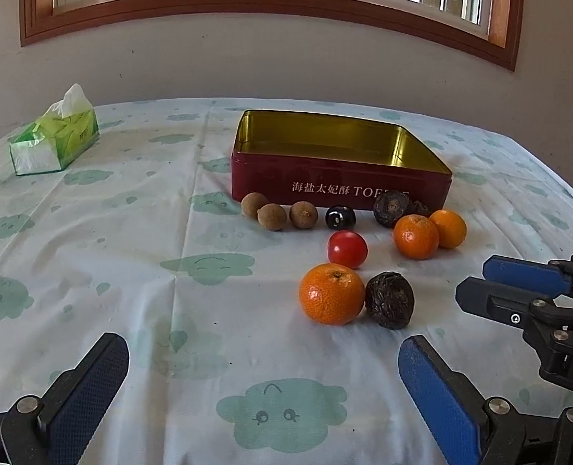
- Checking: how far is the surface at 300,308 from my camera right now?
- About 21.1 centimetres.
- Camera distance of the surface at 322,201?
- About 32.0 centimetres.
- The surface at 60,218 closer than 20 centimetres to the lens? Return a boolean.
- False
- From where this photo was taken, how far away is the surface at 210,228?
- About 27.6 centimetres.
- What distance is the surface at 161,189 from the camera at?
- About 32.7 centimetres.
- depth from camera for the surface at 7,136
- About 50.0 centimetres.
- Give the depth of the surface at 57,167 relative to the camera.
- About 35.1 centimetres.
